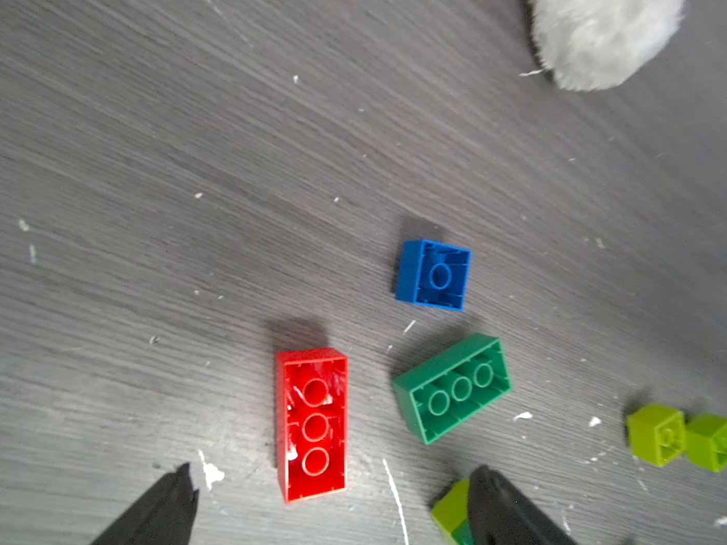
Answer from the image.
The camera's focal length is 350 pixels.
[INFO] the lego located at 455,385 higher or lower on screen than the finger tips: Higher
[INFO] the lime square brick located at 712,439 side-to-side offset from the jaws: Right: 0.323 m
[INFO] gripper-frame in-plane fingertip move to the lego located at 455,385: Right: 0.076 m / down: 0.045 m
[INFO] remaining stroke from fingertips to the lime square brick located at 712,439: 0.143 m
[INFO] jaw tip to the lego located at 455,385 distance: 0.129 m
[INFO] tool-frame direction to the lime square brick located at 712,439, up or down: Down
